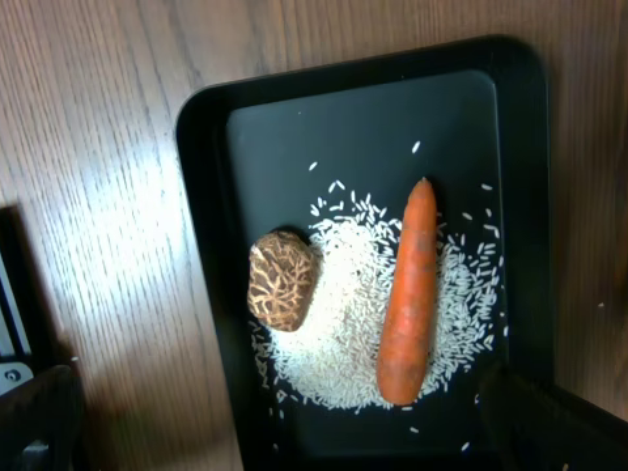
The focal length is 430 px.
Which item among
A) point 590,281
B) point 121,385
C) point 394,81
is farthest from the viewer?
point 121,385

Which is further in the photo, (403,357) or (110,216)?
(110,216)

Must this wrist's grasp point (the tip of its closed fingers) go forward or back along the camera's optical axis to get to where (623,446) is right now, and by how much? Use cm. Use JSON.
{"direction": "back", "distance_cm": 3.3}

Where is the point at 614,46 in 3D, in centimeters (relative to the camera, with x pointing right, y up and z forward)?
(15.8, 10.0, 23.6)

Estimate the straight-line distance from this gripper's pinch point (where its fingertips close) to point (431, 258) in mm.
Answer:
171

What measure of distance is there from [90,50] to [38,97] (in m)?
0.049

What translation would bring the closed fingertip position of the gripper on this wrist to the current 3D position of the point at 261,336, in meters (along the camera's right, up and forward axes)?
(-0.028, -0.035, 0.192)

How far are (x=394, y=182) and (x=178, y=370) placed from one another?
20.3 centimetres

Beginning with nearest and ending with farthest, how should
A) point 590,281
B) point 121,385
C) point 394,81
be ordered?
point 394,81
point 590,281
point 121,385

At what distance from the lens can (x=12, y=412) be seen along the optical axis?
0.220 ft

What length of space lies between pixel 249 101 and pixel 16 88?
160 mm

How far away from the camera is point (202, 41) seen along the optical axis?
0.814 feet

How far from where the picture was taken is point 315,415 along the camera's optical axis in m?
0.300

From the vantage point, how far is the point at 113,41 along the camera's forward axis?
252 mm

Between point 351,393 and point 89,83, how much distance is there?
0.875ft

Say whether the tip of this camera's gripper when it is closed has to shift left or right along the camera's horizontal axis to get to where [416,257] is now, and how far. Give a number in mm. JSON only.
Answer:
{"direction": "right", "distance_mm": 66}

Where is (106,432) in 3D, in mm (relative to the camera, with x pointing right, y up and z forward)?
(-165, -157, 324)

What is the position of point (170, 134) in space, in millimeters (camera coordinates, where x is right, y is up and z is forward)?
(-91, 64, 263)

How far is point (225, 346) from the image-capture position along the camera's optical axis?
26.0 cm

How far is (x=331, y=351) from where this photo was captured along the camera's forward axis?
11.14 inches

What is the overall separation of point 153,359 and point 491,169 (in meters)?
0.260

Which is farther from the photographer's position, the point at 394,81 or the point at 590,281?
the point at 590,281

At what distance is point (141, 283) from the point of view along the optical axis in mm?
289

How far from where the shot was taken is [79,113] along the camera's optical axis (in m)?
0.264

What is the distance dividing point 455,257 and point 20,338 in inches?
11.83

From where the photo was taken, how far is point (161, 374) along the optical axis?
30.7cm

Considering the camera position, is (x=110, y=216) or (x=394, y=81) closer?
(x=394, y=81)
